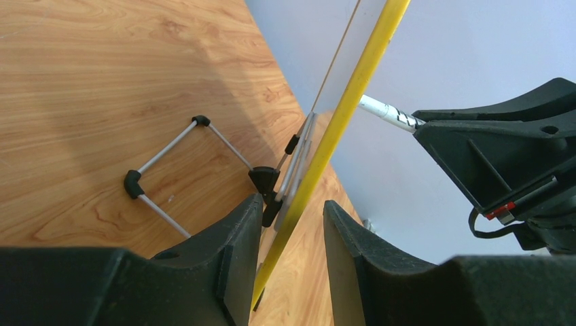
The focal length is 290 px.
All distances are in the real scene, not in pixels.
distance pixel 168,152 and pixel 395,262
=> 11.0 inches
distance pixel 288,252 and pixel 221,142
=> 7.1 inches
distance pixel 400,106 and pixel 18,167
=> 28.9 inches
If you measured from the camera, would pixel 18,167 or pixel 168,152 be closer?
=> pixel 18,167
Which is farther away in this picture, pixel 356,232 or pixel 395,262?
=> pixel 356,232
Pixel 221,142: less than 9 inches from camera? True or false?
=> false
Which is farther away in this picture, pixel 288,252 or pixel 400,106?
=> pixel 400,106
